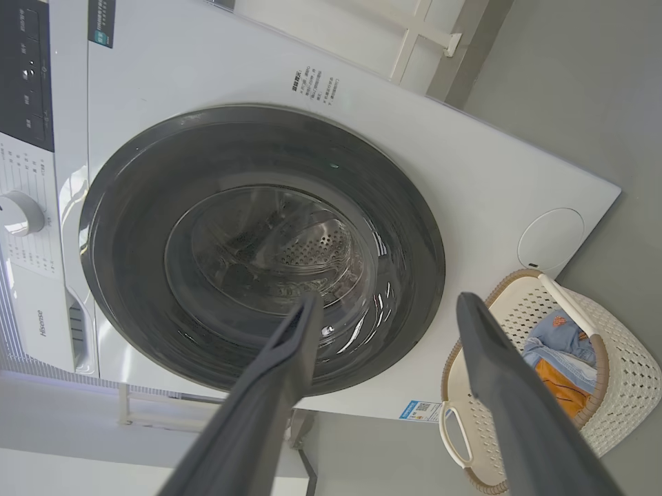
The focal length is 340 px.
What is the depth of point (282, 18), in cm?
99.6
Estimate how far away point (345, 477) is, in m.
1.198
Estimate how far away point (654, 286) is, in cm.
42.5
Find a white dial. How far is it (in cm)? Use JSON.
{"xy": [17, 213], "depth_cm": 38.0}
